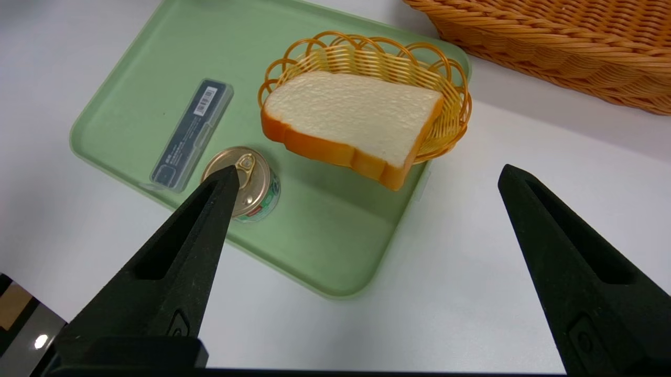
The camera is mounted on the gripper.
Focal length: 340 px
Side to side, the width of the case is about 1.5 inches.
The longest visible dimension of the case is 5.1 inches.
Of the table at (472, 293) and the case, the one farther from the camera is the case.
